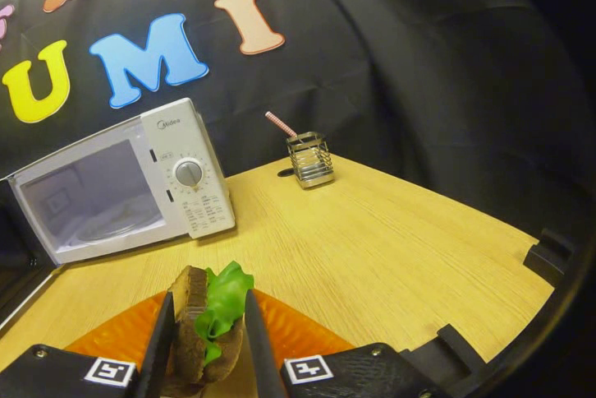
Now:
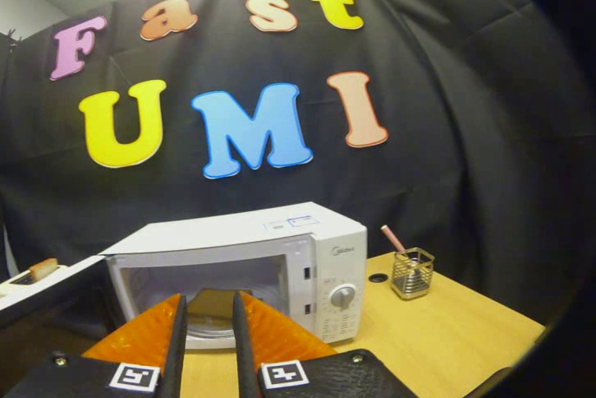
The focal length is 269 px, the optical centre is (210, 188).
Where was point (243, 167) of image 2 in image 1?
[144, 91]
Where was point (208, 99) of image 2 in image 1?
[103, 44]
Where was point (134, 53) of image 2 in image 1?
[40, 26]
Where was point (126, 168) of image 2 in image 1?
[48, 120]
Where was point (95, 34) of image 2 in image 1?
[7, 20]
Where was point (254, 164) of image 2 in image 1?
[154, 87]
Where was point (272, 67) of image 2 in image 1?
[160, 4]
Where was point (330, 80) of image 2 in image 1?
[217, 3]
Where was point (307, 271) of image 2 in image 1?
[152, 153]
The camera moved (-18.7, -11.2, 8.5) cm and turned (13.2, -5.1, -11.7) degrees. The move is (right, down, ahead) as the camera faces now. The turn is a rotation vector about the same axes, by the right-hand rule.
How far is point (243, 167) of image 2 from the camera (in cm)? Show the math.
Same point in image 1: (144, 91)
Lens distortion: too large to triangulate
Depth by eye: about 80.1 cm
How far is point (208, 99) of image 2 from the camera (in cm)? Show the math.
Same point in image 1: (103, 44)
Lens distortion: too large to triangulate
Depth by eye: about 81.6 cm
